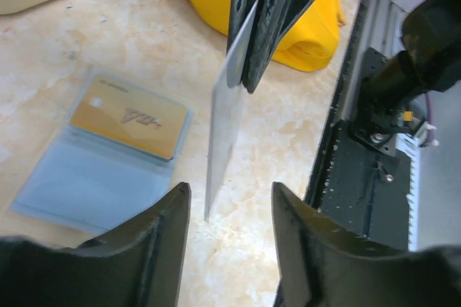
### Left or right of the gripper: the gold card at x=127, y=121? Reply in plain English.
Relative to my fingers, the gold card at x=127, y=121 is on my left.

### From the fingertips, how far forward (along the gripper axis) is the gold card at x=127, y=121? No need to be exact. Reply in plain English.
Projected onto the approach axis, the distance from the fingertips to the gold card at x=127, y=121 comes to 4 in.

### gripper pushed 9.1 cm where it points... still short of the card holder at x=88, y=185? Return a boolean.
false

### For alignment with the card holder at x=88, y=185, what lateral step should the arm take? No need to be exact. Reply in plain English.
The lateral shift required before the jaws line up with the card holder at x=88, y=185 is 4 in left.

